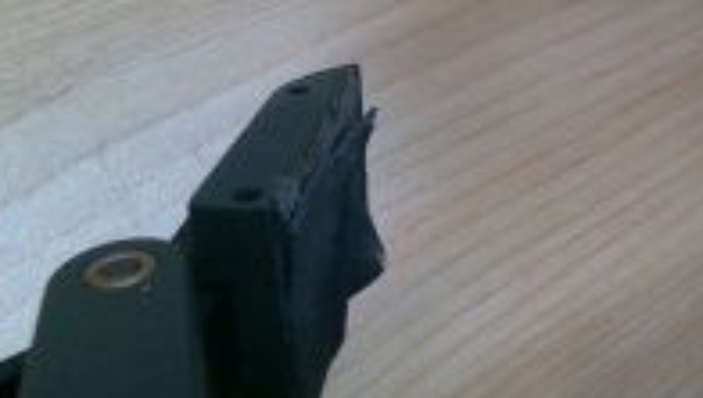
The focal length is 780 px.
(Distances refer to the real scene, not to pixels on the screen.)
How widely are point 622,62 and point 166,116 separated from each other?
0.358 feet

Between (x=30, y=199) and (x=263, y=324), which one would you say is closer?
(x=263, y=324)

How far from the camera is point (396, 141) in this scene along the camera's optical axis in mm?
171

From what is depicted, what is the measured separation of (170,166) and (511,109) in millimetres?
75

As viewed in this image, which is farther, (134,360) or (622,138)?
(622,138)

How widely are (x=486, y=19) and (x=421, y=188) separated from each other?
4.7 centimetres

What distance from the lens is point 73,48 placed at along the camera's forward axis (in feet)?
0.537

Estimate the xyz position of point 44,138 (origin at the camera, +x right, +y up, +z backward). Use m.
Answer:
(-0.056, 0.012, -0.158)

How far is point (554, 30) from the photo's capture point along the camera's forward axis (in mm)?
187

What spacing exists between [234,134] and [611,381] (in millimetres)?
95

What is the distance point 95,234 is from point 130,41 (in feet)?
0.132

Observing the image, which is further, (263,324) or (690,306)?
(690,306)

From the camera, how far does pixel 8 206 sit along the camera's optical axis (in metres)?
0.154

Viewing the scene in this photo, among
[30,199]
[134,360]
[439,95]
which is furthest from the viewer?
[439,95]

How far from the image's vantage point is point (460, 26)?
0.182 m

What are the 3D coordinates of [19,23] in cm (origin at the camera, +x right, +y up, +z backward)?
(-6.4, 3.5, -16.3)

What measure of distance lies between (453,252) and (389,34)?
5.2 cm

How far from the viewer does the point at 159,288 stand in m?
0.074

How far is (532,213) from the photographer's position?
0.173m

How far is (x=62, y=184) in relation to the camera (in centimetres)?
15.6

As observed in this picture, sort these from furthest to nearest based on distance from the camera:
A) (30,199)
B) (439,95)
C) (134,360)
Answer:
(439,95), (30,199), (134,360)

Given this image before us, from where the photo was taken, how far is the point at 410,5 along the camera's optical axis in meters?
0.181

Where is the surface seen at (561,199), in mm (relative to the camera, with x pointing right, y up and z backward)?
(48, 0, -175)
